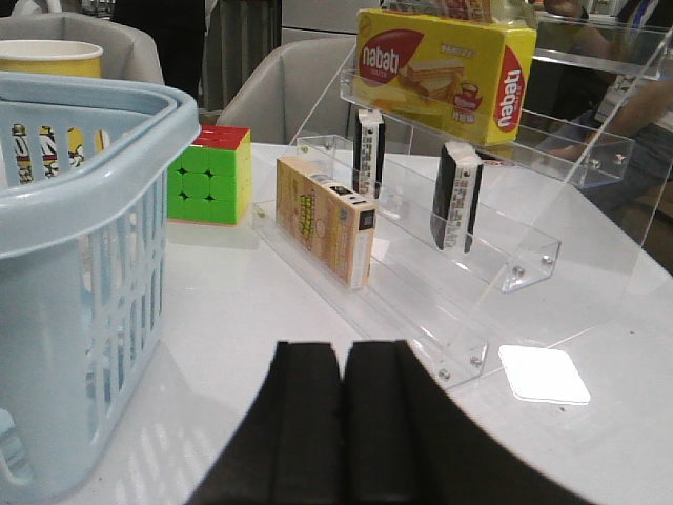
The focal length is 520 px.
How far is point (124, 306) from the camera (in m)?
0.296
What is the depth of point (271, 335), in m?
0.423
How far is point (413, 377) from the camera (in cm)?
9.7
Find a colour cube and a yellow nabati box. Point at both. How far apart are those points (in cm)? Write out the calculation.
Colour cube: at (211, 174), depth: about 56.6 cm
Yellow nabati box: at (447, 74), depth: about 44.6 cm
Offset across the image: about 24.1 cm
Depth offset = 56.6 - 44.6 = 12.0 cm
Total distance = sqrt(offset across the image^2 + depth offset^2) = sqrt(24.1^2 + 12.0^2) = 26.9 cm
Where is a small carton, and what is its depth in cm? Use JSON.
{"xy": [330, 218], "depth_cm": 47.9}
